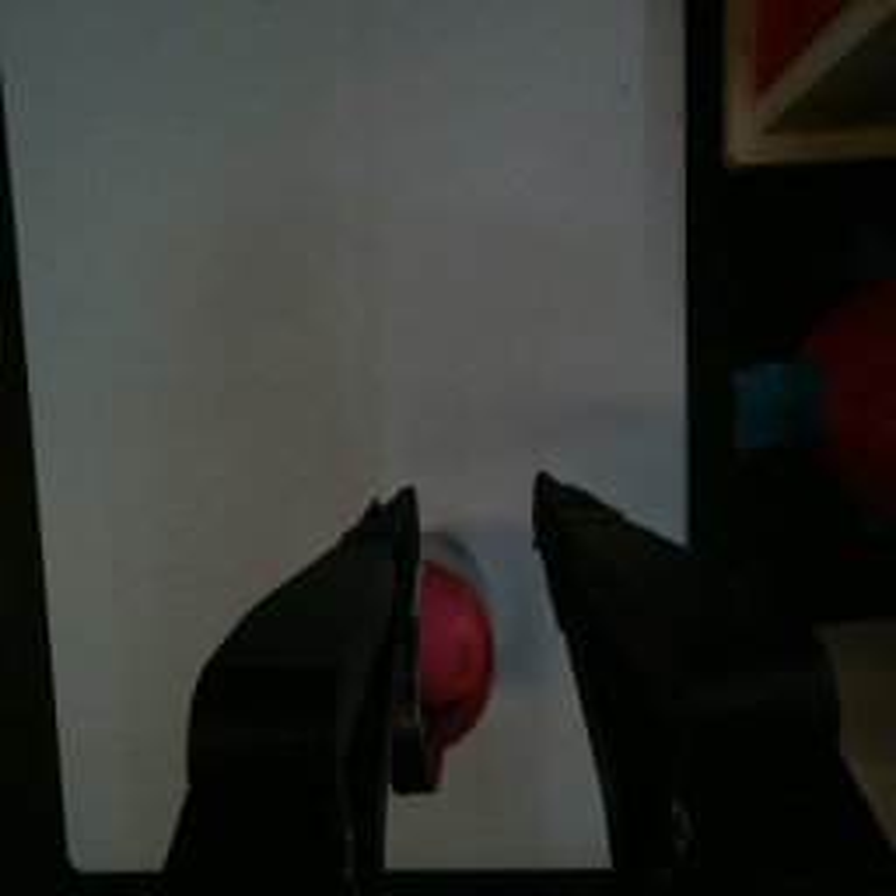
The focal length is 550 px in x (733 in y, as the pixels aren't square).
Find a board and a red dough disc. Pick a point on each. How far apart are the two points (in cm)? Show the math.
Board: at (316, 316), depth ≈ 20.0 cm
Red dough disc: at (453, 652), depth ≈ 17.3 cm
Difference across the image ≈ 9.8 cm
Depth difference = 20.0 − 17.3 = 2.7 cm
Distance = √(difference across the image² + depth difference²) = √(9.8² + 2.7²) = 10.2 cm
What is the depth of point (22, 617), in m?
0.219
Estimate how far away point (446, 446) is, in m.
0.202
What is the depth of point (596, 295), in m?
0.194
